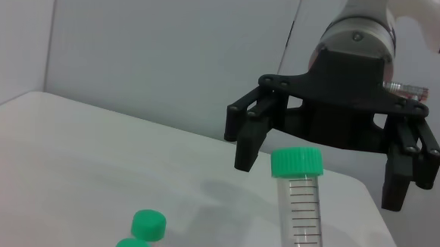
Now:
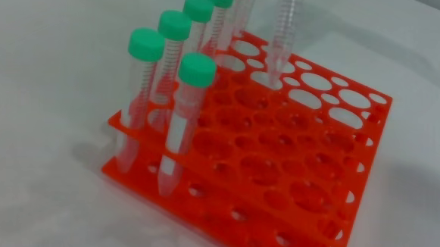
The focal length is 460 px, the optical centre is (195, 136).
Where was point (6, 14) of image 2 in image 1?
out of view
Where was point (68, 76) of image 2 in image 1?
out of view
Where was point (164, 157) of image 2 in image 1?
out of view
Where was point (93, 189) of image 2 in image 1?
out of view
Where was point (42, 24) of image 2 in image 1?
out of view
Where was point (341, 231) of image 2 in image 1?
out of view
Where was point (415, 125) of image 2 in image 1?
out of view
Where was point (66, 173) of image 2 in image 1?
out of view
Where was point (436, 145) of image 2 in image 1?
out of view
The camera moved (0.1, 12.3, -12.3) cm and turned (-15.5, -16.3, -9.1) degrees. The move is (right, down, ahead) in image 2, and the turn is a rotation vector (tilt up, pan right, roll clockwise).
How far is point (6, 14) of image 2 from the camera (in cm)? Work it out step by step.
Match in image 1: out of view, so can't triangulate
Depth by eye: about 47.2 cm
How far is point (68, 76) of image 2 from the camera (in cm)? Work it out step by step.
Match in image 1: out of view, so can't triangulate
Depth by eye: about 42.0 cm
